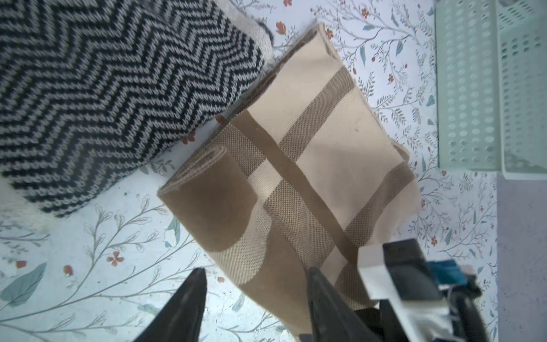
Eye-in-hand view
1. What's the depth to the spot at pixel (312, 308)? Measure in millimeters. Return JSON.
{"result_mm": 86}
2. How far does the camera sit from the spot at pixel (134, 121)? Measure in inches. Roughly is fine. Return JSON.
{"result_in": 6}
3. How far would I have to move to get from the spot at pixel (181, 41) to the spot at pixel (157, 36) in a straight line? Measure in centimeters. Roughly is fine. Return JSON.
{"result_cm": 2}
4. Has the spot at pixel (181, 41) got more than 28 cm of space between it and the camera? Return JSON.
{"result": false}
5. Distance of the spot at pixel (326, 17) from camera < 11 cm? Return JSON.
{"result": false}
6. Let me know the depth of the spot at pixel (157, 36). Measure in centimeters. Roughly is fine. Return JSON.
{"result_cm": 16}
